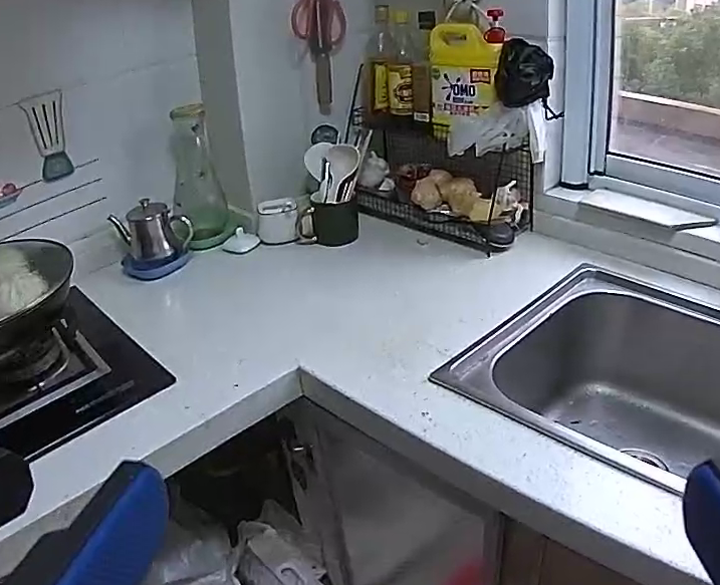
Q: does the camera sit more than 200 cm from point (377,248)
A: no
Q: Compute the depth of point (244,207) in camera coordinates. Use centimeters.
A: 115.0 cm
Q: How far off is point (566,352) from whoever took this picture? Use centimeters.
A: 91.0 cm
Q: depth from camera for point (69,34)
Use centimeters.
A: 89.4 cm
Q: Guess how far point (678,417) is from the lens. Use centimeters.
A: 86.4 cm
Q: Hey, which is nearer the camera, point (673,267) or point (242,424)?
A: point (242,424)
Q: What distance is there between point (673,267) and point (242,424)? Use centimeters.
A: 70.9 cm
